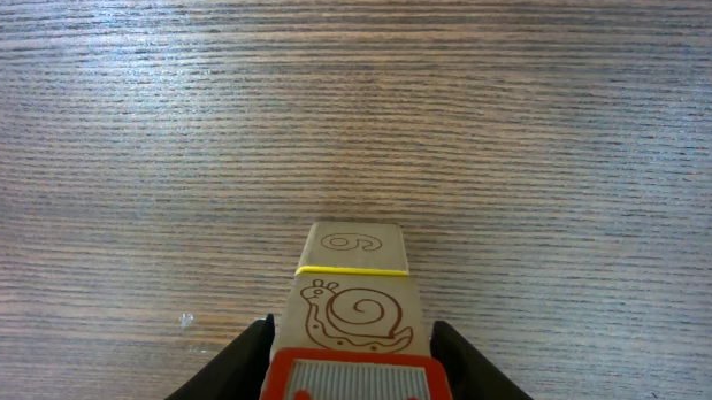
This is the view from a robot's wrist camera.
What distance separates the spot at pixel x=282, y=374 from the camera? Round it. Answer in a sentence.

Seen from the camera, the spot at pixel x=282, y=374 lies at a depth of 6 cm.

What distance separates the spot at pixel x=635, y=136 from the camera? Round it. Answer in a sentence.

Seen from the camera, the spot at pixel x=635, y=136 lies at a depth of 11 cm.

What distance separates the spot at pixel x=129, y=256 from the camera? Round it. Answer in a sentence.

Seen from the camera, the spot at pixel x=129, y=256 lies at a depth of 14 cm.

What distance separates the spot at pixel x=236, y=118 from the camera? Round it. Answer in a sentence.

Seen from the camera, the spot at pixel x=236, y=118 lies at a depth of 12 cm.

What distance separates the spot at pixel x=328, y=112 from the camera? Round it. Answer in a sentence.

Seen from the camera, the spot at pixel x=328, y=112 lies at a depth of 12 cm.

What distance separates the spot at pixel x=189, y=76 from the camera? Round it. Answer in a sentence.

Seen from the camera, the spot at pixel x=189, y=76 lies at a depth of 11 cm.

